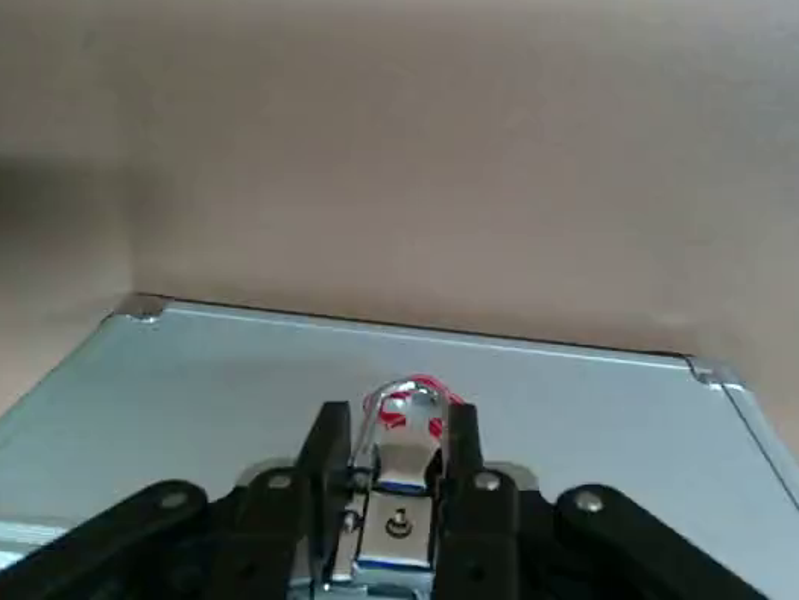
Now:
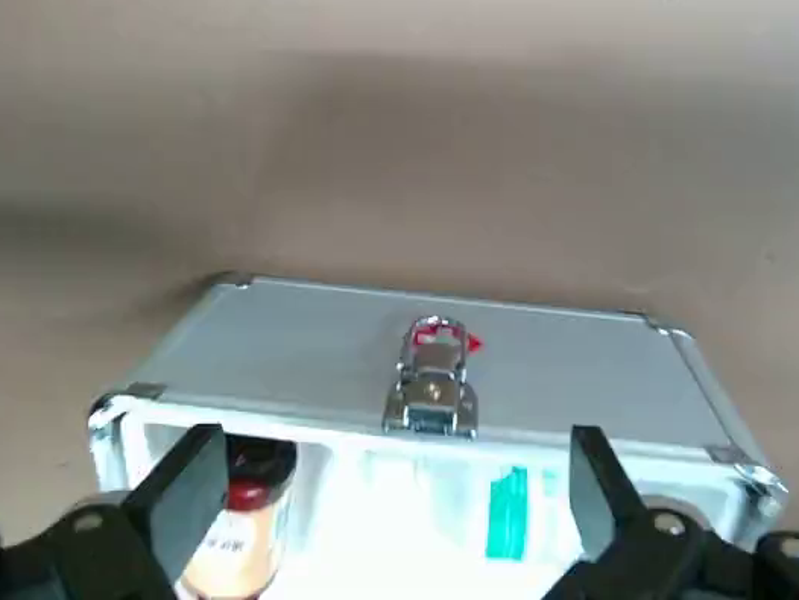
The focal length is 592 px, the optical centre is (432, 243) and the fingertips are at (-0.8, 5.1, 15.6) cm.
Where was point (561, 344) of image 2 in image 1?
[580, 407]
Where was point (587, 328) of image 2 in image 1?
[613, 380]
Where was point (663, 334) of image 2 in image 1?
[716, 391]
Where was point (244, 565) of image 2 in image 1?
out of view
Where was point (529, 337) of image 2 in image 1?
[534, 398]
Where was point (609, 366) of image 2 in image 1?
[652, 445]
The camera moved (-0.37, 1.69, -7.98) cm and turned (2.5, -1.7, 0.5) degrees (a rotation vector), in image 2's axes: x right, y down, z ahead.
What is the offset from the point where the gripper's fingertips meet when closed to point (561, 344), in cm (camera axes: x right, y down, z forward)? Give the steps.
Same point in image 1: (580, 407)
Lens distortion: small
Corrected for the turn = (580, 407) rotated by (-2.5, 1.7, -0.5) degrees = (602, 435)
Shift in y = 435 - 344 = 91 px
Pixels from centre = 435 - 243 = 192 px
Depth = (focal length × move down - pixels from centre × move ahead) / shift = (592 × 1.69 - 192 × (-7.98)) / 91 = (1000.48 - (-1532.16)) / 91 = 2532.64 / 91 = 27.8 cm
Right of the camera = (x - centre x) × depth / focal length = (561 - 432) × 27.8 / 592 = 6.1 cm
Down from the camera = (y - centre y) × depth / focal length = (344 - 243) × 27.8 / 592 = 4.7 cm
Offset = (right, down, depth) - fingertips = (6.1, 4.7, 27.8) - (-0.8, 5.1, 15.6) = (6.9, -0.4, 12.2) cm
If I closed now, would that point be between the fingertips? no
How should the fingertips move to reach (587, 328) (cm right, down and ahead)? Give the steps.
Same point in image 1: (613, 380)
Lens distortion: small
Corrected for the turn = (613, 380) rotated by (-2.5, 1.7, -0.5) degrees = (636, 407)
Shift in y = 407 - 328 = 79 px
Pixels from centre = 407 - 243 = 164 px
Depth = (focal length × move down - pixels from centre × move ahead) / shift = (592 × 1.69 - 164 × (-7.98)) / 79 = (1000.48 - (-1308.72)) / 79 = 2309.2 / 79 = 29.2 cm
Right of the camera = (x - centre x) × depth / focal length = (587 - 432) × 29.2 / 592 = 7.6 cm
Down from the camera = (y - centre y) × depth / focal length = (328 - 243) × 29.2 / 592 = 4.2 cm
Offset = (right, down, depth) - fingertips = (7.6, 4.2, 29.2) - (-0.8, 5.1, 15.6) = (8.4, -0.9, 13.6) cm
If I closed now, would that point be between the fingertips? no
